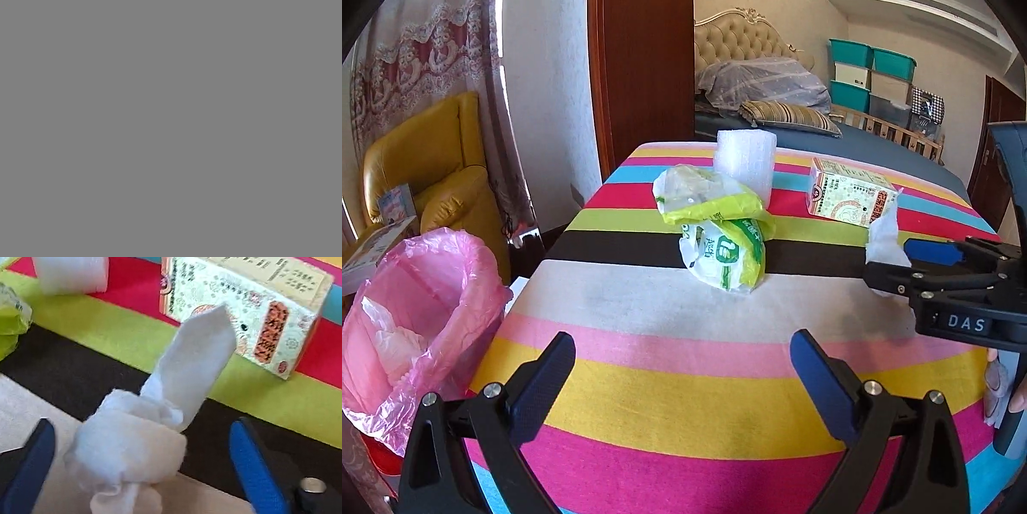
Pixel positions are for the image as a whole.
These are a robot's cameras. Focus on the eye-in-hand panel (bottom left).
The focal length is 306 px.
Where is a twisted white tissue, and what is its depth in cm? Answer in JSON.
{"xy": [136, 442], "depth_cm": 10.2}
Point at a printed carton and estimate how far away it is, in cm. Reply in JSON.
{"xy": [245, 298], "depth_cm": 15.6}
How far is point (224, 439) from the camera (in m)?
0.142
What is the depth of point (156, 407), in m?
0.114
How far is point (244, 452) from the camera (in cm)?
9.8
